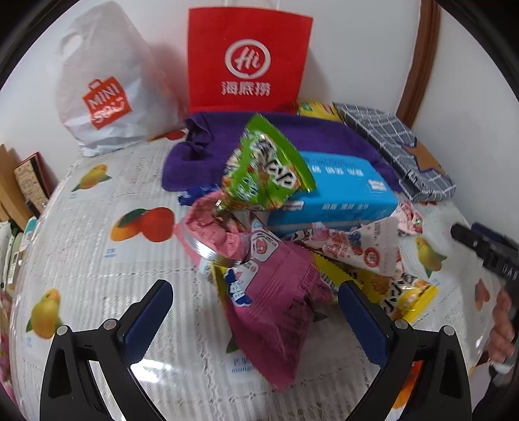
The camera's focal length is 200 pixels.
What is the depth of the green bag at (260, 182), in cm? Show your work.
Physical size ~ 5.6 cm
Edges: (239, 142), (274, 209)
Apparent size = sqrt((274 - 239)**2 + (209 - 142)**2) = 76 px
Distance from the camera = focal length * physical size / apparent size = 200 * 5.6 / 76 = 14.7 cm
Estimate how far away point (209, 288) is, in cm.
16.6
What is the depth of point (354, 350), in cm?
13.0
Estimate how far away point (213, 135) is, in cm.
34.9
